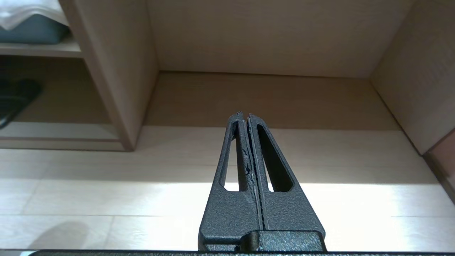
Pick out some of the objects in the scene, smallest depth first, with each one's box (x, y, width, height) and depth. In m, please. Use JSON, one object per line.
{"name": "blue-gray storage box", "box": [0, 14, 69, 30], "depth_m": 0.551}
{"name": "black object", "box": [0, 80, 41, 49], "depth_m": 0.892}

